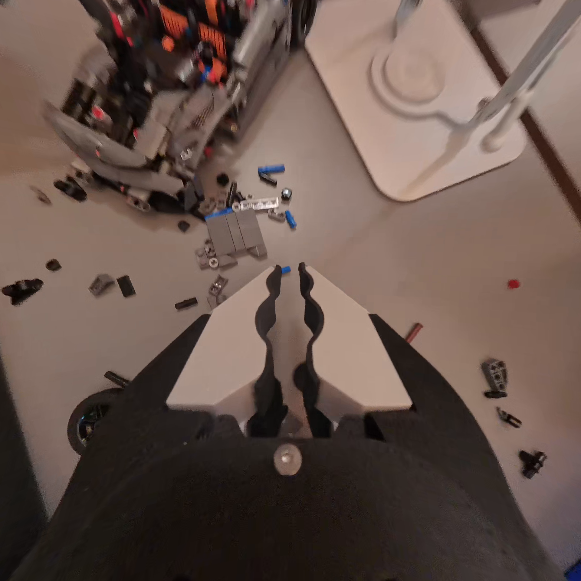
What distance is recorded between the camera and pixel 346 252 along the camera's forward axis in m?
0.213

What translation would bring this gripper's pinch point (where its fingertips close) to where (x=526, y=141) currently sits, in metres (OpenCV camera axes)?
(0.239, -0.136, 0.095)

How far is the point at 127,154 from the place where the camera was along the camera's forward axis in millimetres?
165

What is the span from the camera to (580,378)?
8.39 inches

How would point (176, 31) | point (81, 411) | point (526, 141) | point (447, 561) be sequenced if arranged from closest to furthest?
point (447, 561)
point (81, 411)
point (176, 31)
point (526, 141)

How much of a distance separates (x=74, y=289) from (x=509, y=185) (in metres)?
0.397

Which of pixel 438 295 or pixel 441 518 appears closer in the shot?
pixel 441 518

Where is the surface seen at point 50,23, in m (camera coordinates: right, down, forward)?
(-0.218, -0.242, 0.221)

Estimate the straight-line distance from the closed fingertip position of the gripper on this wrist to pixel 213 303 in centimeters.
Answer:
7.8

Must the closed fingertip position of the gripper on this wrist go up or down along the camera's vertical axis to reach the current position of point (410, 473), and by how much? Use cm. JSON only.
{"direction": "down", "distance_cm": 5.1}

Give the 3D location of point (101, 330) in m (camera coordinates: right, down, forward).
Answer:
(-0.144, 0.031, 0.186)

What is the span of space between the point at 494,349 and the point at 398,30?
12.67 inches

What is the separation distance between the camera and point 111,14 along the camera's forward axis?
0.543 ft

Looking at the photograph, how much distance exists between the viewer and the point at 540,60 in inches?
6.37

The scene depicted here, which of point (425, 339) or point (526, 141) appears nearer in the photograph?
point (425, 339)

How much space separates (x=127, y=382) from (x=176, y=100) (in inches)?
7.96

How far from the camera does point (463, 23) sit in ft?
0.871

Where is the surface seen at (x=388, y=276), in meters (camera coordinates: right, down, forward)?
(0.085, -0.013, 0.213)

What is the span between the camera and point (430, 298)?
0.699 ft

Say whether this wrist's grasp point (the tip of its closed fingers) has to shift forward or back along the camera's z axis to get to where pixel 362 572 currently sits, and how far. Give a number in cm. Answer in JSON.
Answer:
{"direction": "back", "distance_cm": 11.6}

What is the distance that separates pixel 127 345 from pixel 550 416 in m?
0.351

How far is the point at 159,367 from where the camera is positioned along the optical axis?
7.3 centimetres

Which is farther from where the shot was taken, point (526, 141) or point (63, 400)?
point (526, 141)

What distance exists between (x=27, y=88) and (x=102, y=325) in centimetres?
21.8

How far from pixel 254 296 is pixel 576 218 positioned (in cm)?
33.2

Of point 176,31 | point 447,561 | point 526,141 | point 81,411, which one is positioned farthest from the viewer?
point 526,141

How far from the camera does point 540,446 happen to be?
20.1cm
